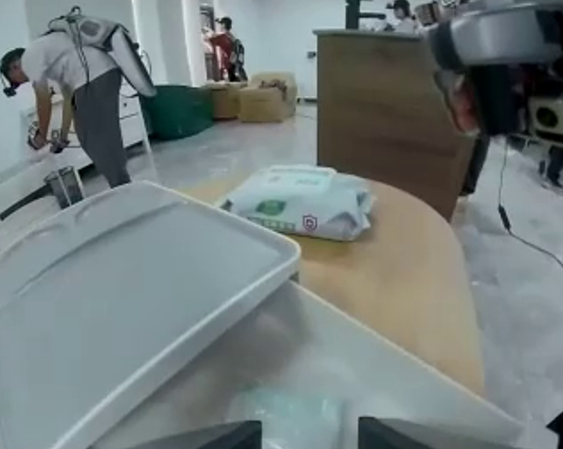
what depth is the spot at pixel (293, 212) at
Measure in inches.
Depth: 13 in.
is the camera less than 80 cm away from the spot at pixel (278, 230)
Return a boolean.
true
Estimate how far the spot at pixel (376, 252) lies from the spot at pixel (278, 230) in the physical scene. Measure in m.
approx 0.13 m
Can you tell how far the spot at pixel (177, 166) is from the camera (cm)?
The spot at pixel (177, 166) sits about 234 cm away.
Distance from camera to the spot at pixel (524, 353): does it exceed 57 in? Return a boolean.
false
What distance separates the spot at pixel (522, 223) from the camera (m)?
That's 1.24 m.
